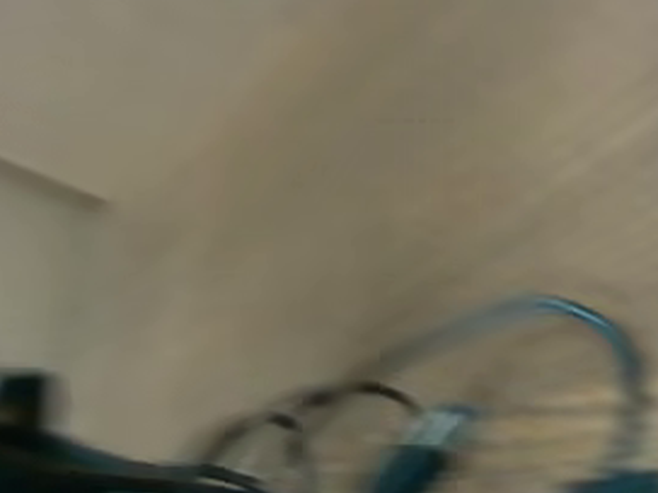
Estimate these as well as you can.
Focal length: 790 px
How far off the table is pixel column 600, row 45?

Roughly 0 mm

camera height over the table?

Roughly 221 mm

